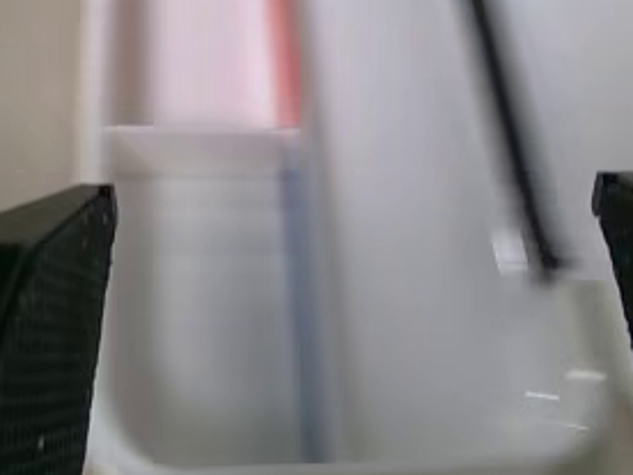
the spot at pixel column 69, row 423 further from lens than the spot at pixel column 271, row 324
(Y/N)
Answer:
N.
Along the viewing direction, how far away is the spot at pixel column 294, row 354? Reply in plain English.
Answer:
From the viewpoint of this photo, the spot at pixel column 294, row 354 is 180mm away.
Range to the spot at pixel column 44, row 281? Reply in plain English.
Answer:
The camera's distance to the spot at pixel column 44, row 281 comes out to 76mm.
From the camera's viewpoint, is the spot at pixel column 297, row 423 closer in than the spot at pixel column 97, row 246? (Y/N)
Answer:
N.
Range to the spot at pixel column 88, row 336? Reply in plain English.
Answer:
The distance between the lens and the spot at pixel column 88, row 336 is 92mm.
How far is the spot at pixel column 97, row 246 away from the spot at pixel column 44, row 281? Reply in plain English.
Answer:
Straight-line distance, the spot at pixel column 97, row 246 to the spot at pixel column 44, row 281: 21mm.
